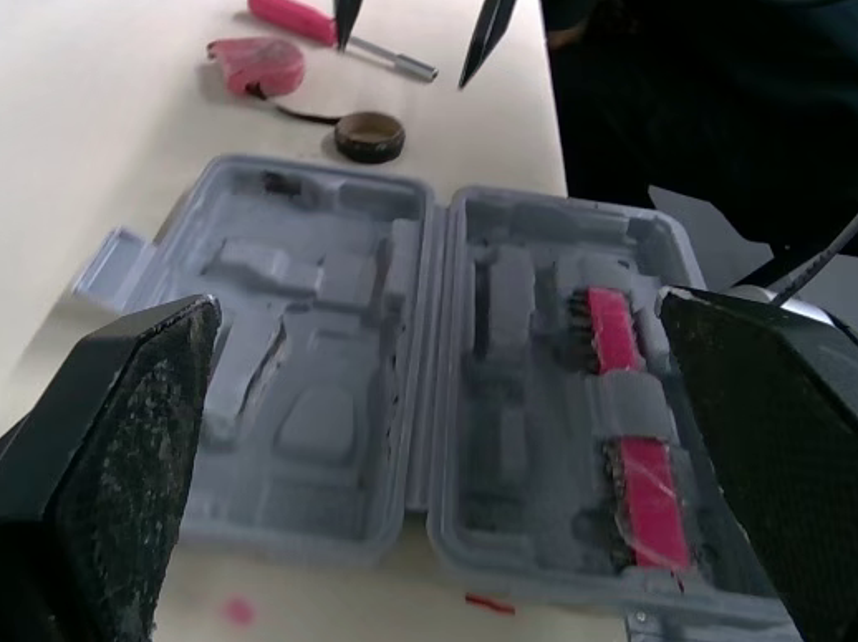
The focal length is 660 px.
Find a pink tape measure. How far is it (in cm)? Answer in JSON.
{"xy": [249, 68], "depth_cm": 42.4}
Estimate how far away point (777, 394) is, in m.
0.073
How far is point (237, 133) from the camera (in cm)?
39.0
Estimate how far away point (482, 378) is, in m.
0.253
